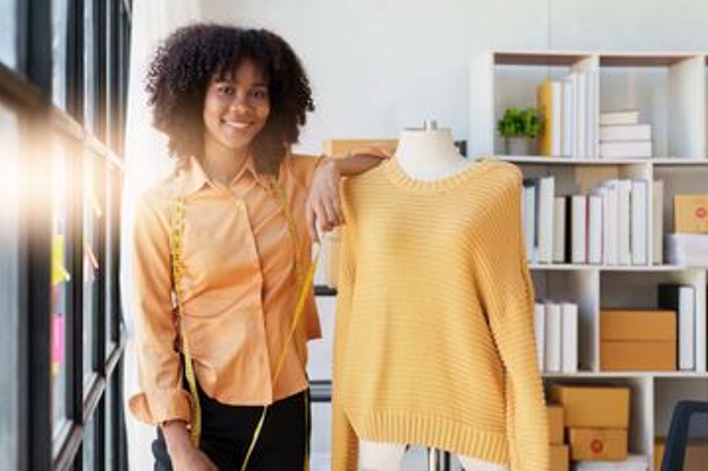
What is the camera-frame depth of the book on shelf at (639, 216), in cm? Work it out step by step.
Opposite edges: (640, 179), (640, 265)
True span parallel to the image plane: about 36.7 cm
Apparent span = 265 - 179 = 86 px
Focal length: about 950 px
Distance from the camera = focal length * true span / apparent span = 950 * 36.7 / 86 = 405.4 cm
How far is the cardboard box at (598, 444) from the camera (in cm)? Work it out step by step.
Opposite edges: (568, 444), (628, 444)
True span parallel to the image plane: about 24.8 cm
Apparent span = 628 - 568 = 60 px
Distance from the camera = focal length * true span / apparent span = 950 * 24.8 / 60 = 392.7 cm
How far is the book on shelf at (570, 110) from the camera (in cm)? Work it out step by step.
Opposite edges: (570, 74), (569, 157)
True span parallel to the image plane: about 35.2 cm
Apparent span = sqrt((570 - 569)^2 + (157 - 74)^2) = 83 px
Distance from the camera = focal length * true span / apparent span = 950 * 35.2 / 83 = 402.9 cm
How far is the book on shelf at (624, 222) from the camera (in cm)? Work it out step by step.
Opposite edges: (623, 180), (623, 265)
True span parallel to the image plane: about 36.3 cm
Apparent span = 265 - 180 = 85 px
Distance from the camera = focal length * true span / apparent span = 950 * 36.3 / 85 = 405.7 cm
